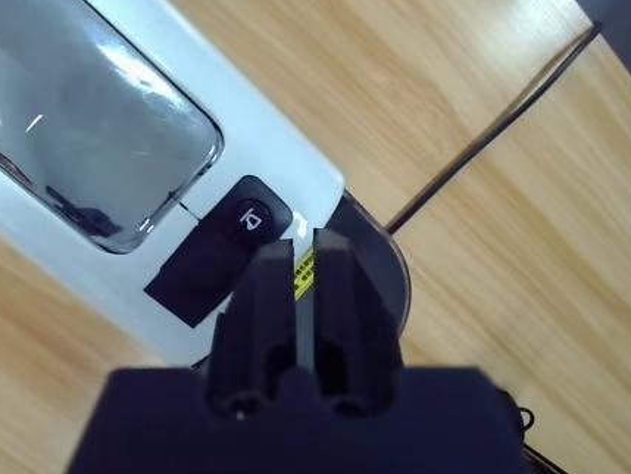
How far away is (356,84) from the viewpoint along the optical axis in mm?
366

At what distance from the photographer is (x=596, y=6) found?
4.225 ft

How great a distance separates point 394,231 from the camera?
1.244 ft

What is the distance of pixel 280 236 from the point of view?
0.437 feet

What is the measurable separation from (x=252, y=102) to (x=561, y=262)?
15.04 inches

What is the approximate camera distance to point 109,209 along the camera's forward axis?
4.88 inches

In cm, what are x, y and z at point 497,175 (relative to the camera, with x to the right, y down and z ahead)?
(16.1, -5.4, 39.9)

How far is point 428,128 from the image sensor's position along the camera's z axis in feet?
1.253

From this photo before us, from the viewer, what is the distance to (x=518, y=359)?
0.414 m

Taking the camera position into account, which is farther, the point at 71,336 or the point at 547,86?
the point at 547,86

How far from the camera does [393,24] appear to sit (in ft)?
1.216

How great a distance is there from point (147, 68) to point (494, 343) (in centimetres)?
38.3

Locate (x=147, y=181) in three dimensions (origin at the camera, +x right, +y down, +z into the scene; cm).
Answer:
(-4.8, -1.6, 12.5)

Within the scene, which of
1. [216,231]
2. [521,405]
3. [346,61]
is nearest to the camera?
[216,231]

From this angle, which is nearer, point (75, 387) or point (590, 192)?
point (75, 387)

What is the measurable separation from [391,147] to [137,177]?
0.282 meters

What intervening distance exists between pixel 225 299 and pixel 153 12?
0.087 metres

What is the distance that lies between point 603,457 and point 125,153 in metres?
0.536

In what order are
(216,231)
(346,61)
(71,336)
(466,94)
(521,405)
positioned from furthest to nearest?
(521,405) > (466,94) > (346,61) > (71,336) > (216,231)

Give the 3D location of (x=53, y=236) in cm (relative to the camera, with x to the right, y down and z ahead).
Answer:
(-7.7, 0.0, 12.5)

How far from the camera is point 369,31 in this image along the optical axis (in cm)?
36.7

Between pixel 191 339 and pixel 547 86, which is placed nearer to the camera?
pixel 191 339

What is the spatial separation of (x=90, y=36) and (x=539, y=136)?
38.8 cm
